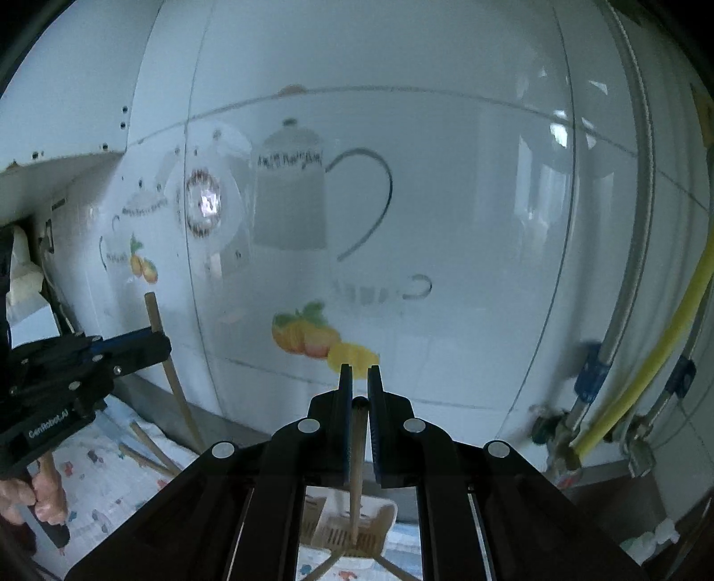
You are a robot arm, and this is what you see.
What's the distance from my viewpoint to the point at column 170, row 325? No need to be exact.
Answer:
28 centimeters
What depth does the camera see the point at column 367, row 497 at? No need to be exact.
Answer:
21 centimeters
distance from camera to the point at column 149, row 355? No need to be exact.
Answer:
12 centimeters
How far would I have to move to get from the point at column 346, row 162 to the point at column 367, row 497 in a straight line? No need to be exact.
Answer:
29 centimeters
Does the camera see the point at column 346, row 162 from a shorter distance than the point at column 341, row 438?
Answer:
Nope
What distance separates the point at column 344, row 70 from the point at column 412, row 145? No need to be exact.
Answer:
8 centimeters
